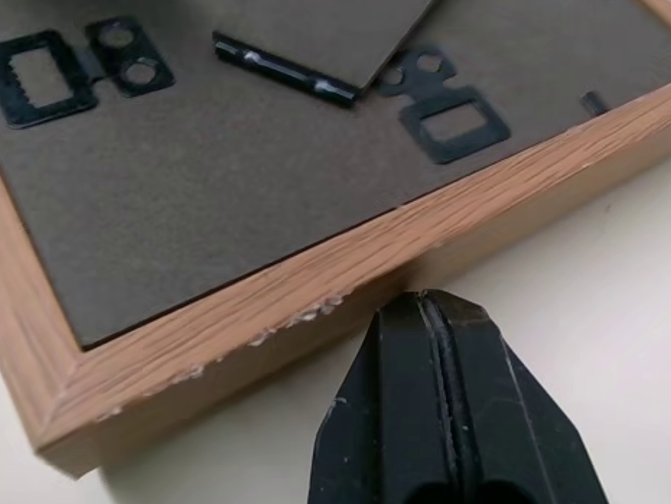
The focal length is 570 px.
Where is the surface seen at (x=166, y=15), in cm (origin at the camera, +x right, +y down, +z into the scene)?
(-3.4, -4.8, 11.7)

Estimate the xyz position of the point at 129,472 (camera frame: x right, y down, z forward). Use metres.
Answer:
(-0.034, 0.036, 0.095)

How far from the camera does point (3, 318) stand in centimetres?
7.5

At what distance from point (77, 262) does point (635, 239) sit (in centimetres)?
12.1

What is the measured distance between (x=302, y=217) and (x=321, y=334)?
1.9 centimetres

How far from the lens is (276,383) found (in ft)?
0.342

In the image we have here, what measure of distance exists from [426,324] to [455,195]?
0.096 ft

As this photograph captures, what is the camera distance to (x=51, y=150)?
0.306ft

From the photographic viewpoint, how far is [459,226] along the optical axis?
9.4 centimetres

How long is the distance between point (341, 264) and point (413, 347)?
2.0cm

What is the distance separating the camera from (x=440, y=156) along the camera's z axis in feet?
0.341

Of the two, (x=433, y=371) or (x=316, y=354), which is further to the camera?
(x=316, y=354)

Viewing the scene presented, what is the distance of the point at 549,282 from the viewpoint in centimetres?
12.5

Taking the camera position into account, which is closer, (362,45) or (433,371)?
(433,371)

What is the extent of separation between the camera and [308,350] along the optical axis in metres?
0.096

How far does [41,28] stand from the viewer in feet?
0.360

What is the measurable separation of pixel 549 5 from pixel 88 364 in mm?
131

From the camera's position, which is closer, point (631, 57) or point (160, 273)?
point (160, 273)

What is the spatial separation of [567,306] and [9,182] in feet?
0.354

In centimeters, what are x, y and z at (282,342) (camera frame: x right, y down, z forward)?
(-0.8, 1.4, 8.6)

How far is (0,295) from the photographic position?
77 millimetres
